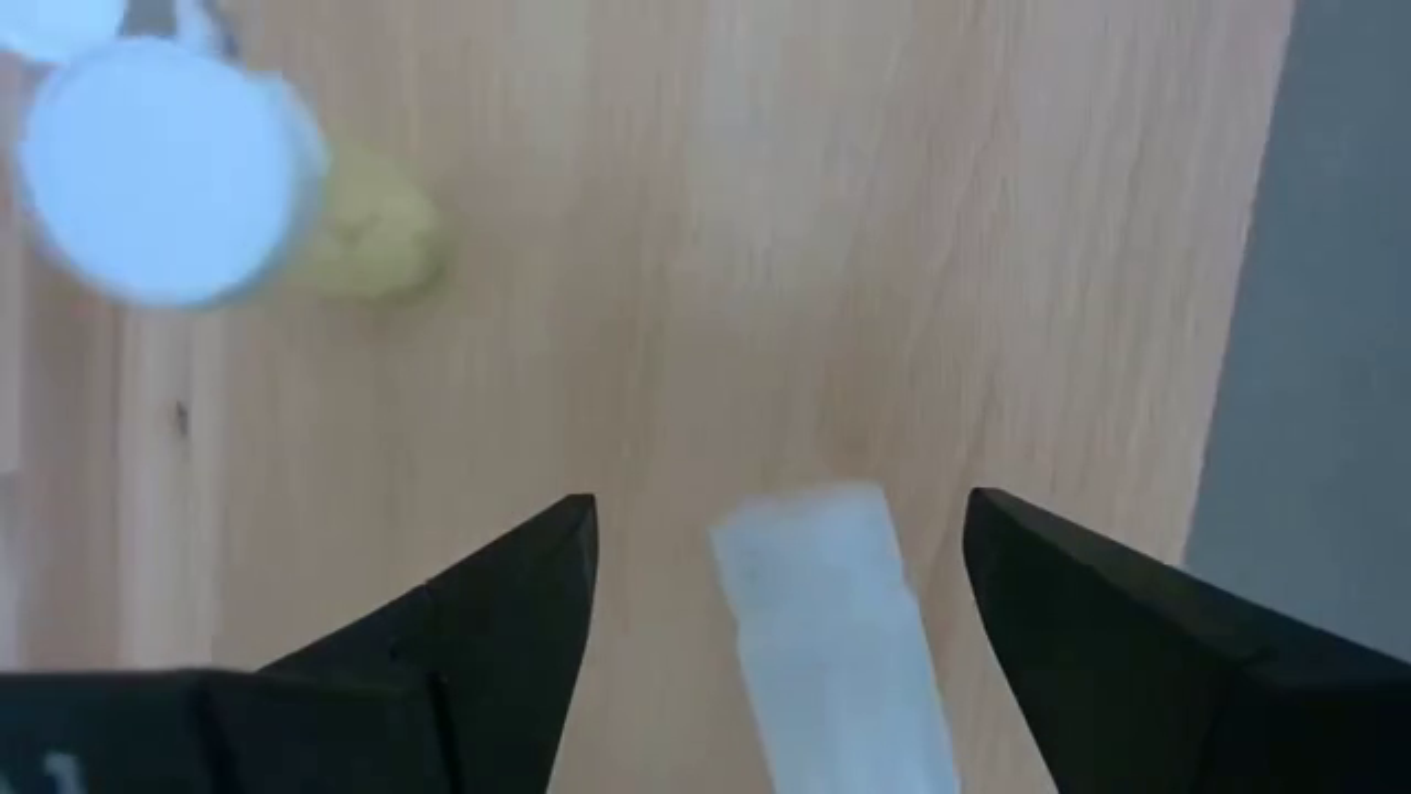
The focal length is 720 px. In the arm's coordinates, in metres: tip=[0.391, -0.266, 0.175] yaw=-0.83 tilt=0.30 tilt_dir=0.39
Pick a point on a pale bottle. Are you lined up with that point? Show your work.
Pale bottle: pixel (827, 642)
Spot straight below the gripper: (750, 484)
Error right in the image: about 0.016 m
Error up in the image: about -0.034 m
Image right, in the arm's axes = (cos(yaw), sin(yaw)) = (cos(-0.83), sin(-0.83)) = (0.675, -0.738)
Image up, in the arm's axes = (-sin(yaw), cos(yaw)) = (0.738, 0.675)
Move = error right * image right + error up * image up = 0.016 * (0.675, -0.738) + (-0.034) * (0.738, 0.675) = (-0.014, -0.035) m
Target = tip + move = (0.391, -0.266) + (-0.014, -0.035) = (0.377, -0.301) m
Length of the move = sqrt((-0.014)^2 + (-0.035)^2) = 0.038 m
Lined up (within 0.02 m)? 0.038 >= 0.02, so no
